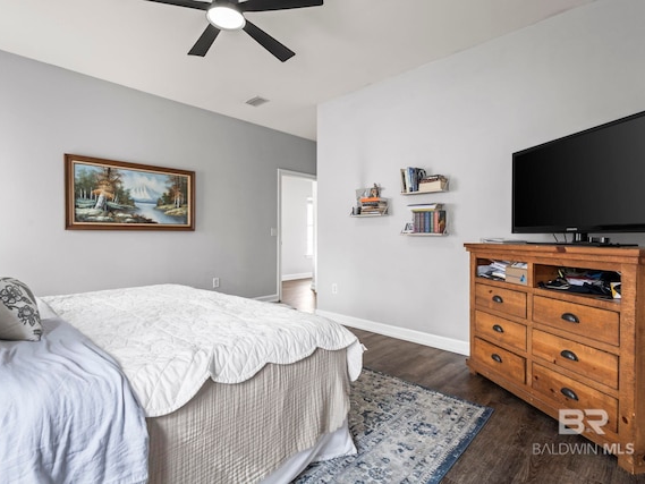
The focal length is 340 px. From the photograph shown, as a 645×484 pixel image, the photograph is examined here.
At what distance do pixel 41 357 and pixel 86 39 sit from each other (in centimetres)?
290

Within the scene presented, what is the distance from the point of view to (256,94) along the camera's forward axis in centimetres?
393

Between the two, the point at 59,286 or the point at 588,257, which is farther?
the point at 59,286

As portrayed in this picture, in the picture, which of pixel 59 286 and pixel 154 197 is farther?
pixel 154 197

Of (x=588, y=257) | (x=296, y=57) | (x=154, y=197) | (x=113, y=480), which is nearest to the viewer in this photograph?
(x=113, y=480)

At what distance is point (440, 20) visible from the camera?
262 cm

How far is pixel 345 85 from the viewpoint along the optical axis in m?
3.74

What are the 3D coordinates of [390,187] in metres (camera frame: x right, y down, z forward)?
(0.71, -0.57, 3.61)

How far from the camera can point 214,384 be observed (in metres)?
1.16

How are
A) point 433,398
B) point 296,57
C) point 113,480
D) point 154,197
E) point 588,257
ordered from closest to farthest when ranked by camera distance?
1. point 113,480
2. point 588,257
3. point 433,398
4. point 296,57
5. point 154,197

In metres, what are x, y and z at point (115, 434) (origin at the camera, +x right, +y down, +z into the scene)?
(-0.57, 0.53, 0.91)

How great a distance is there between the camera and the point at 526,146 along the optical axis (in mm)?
2724

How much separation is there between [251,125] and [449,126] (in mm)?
2875

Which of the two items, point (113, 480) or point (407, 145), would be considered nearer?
point (113, 480)

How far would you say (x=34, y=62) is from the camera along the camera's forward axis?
3086 millimetres

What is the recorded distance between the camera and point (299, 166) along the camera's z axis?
563cm

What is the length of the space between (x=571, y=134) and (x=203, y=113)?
3.92 metres

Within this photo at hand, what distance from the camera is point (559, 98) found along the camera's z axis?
2581mm

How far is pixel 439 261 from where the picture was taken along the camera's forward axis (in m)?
3.23

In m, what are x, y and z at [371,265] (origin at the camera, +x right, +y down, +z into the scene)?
(0.54, 0.26, 3.80)

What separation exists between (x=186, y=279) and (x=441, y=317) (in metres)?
3.03

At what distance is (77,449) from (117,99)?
380cm

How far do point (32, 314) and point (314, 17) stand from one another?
2.57m
